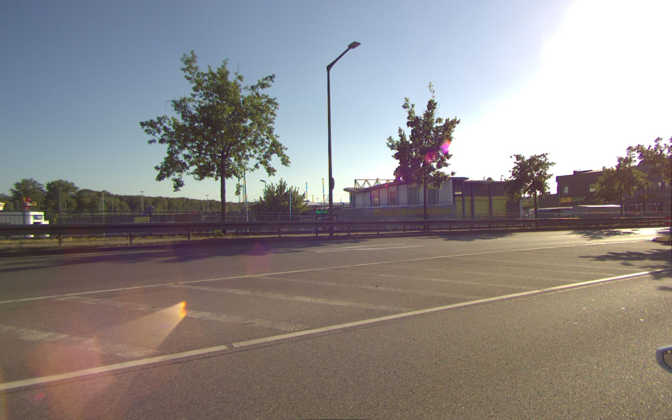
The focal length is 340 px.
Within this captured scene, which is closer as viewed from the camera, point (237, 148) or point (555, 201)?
point (237, 148)

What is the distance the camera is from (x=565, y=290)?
6.53m

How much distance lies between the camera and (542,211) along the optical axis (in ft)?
108

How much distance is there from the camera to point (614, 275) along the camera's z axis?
26.5ft

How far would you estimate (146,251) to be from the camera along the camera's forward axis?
35.4ft

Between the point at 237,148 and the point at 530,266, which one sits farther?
the point at 237,148

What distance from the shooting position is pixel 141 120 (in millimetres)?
13627

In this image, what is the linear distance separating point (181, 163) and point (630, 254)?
17440 millimetres

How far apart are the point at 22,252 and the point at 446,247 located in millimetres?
13817

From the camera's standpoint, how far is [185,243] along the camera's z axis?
12.9 metres

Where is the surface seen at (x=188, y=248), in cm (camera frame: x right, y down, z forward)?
(-510, 117, 1167)

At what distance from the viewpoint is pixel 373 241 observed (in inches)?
582

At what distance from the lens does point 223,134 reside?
13142mm

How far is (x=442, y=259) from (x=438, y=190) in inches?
1250

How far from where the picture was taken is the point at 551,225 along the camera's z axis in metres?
26.9

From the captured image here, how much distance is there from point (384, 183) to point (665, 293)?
34.7 meters

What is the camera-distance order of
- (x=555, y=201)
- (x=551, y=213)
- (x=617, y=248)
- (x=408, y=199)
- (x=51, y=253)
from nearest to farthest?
(x=51, y=253) → (x=617, y=248) → (x=551, y=213) → (x=408, y=199) → (x=555, y=201)

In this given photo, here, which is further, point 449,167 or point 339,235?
point 449,167

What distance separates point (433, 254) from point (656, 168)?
17.9 m

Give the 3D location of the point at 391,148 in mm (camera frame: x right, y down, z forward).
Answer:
(3147, -3614, 20368)

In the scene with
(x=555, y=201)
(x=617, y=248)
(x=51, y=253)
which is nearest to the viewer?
(x=51, y=253)

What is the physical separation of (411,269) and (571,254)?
23.1 feet

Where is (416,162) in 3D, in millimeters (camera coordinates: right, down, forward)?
(4619, -2840, 20477)
